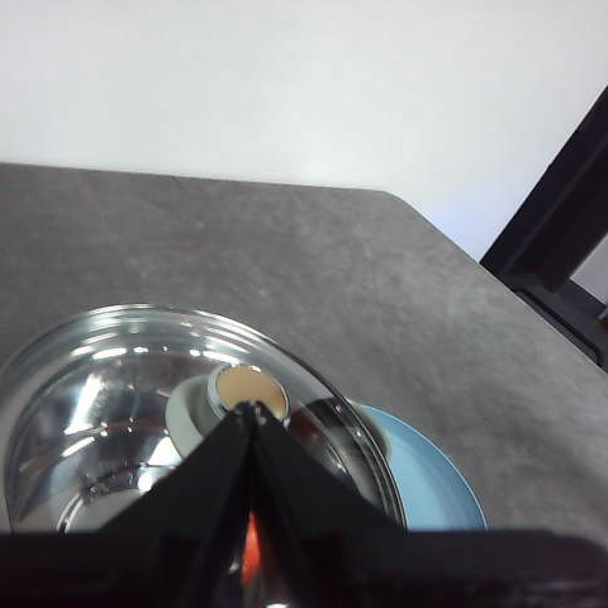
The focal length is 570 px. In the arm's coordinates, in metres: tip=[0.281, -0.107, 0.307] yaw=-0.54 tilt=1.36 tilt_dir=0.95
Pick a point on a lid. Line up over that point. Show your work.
Lid: pixel (89, 419)
Going straight down, the gripper lands: below the picture
Offset right in the picture ~ -0.039 m
Offset up in the picture ~ 0.166 m
Picture right, in the arm's axes = (cos(yaw), sin(yaw)) = (cos(-0.54), sin(-0.54)) = (0.858, -0.514)
Picture up, in the arm's axes = (-sin(yaw), cos(yaw)) = (0.514, 0.858)
Move = offset right * picture right + offset up * picture up = -0.039 * (0.858, -0.514) + 0.166 * (0.514, 0.858) = (0.052, 0.162) m
Target = tip + move = (0.281, -0.107) + (0.052, 0.162) = (0.333, 0.055) m
Distance to move = sqrt(0.052**2 + 0.162**2) = 0.170 m
Lined up already (within 0.02 m)? 0.170 >= 0.02, so no
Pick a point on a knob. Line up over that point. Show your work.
Knob: pixel (243, 389)
Going straight down, the gripper lands: below the picture
Offset right in the picture ~ 0.031 m
Offset up in the picture ~ 0.125 m
Picture right, in the arm's axes = (cos(yaw), sin(yaw)) = (cos(-0.54), sin(-0.54)) = (0.858, -0.514)
Picture up, in the arm's axes = (-sin(yaw), cos(yaw)) = (0.514, 0.858)
Move = offset right * picture right + offset up * picture up = 0.031 * (0.858, -0.514) + 0.125 * (0.514, 0.858) = (0.091, 0.091) m
Target = tip + move = (0.281, -0.107) + (0.091, 0.091) = (0.372, -0.016) m
Distance to move = sqrt(0.091**2 + 0.091**2) = 0.129 m
Lined up already (within 0.02 m)? 0.129 >= 0.02, so no
